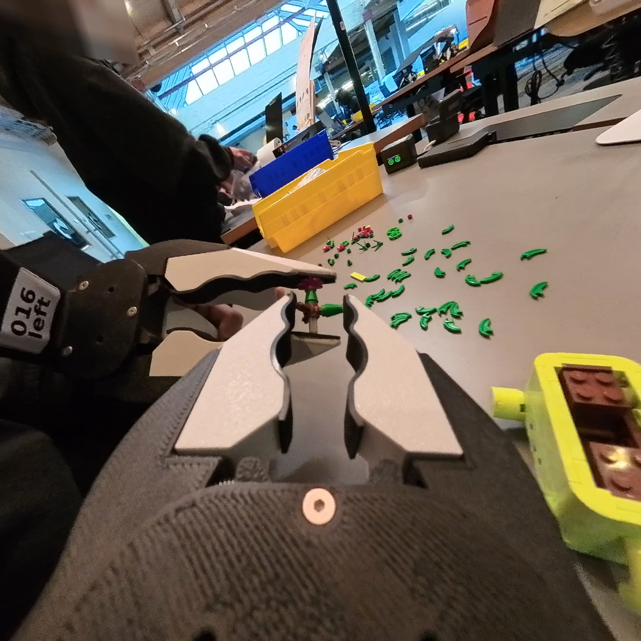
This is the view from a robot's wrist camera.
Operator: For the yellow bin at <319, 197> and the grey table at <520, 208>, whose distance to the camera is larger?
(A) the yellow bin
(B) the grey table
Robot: A
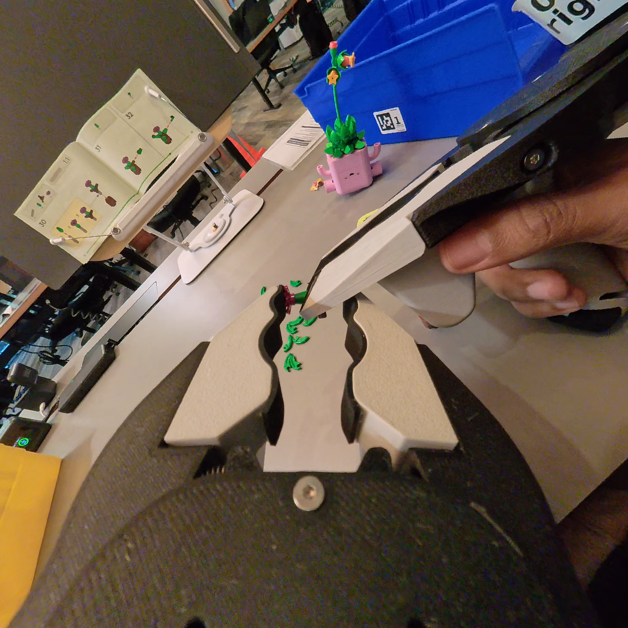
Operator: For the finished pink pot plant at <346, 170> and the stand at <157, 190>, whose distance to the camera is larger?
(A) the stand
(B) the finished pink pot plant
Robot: A
